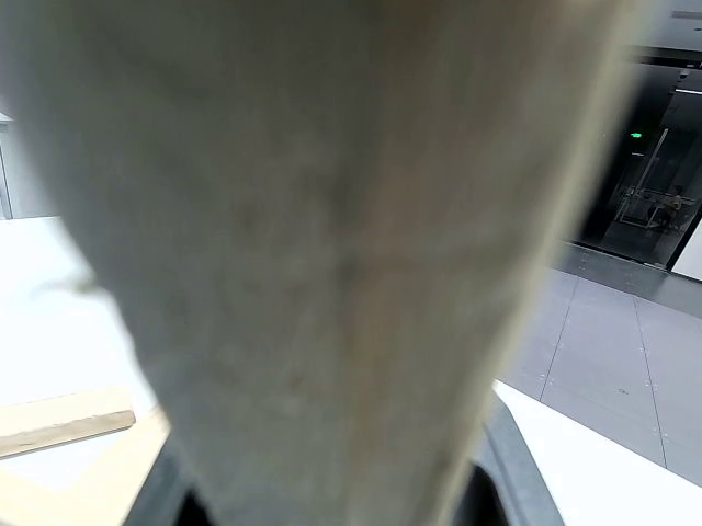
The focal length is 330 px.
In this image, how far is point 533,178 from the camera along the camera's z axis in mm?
45

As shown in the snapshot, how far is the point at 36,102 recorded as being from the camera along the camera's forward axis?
38mm

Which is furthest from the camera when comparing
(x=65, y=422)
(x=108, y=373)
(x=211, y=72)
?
(x=108, y=373)

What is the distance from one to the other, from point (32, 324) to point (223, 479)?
436 mm

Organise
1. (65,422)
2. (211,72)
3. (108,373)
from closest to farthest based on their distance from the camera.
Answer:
1. (211,72)
2. (65,422)
3. (108,373)

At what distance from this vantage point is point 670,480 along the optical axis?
32.2cm

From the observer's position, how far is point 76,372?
0.31 metres

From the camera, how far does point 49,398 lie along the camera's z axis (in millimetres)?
257

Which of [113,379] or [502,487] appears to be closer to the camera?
[502,487]

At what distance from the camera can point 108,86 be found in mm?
38

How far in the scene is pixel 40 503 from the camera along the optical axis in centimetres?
19.1

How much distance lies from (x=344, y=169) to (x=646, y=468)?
46.3 cm

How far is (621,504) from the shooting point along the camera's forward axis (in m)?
0.29

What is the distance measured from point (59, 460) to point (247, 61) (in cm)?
31.1

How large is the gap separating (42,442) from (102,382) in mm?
71

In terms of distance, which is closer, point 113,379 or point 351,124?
point 351,124

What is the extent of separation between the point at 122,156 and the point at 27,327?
1.452ft

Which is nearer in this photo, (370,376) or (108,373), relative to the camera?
(370,376)

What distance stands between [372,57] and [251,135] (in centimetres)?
1.7

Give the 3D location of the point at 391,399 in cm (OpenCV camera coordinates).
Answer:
(0.7, 1.9, 5.3)

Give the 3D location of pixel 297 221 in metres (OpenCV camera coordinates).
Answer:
(-0.007, -0.008, 0.044)

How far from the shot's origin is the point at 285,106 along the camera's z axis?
0.04 metres

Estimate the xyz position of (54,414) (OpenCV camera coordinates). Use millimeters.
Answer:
(-220, 98, 246)
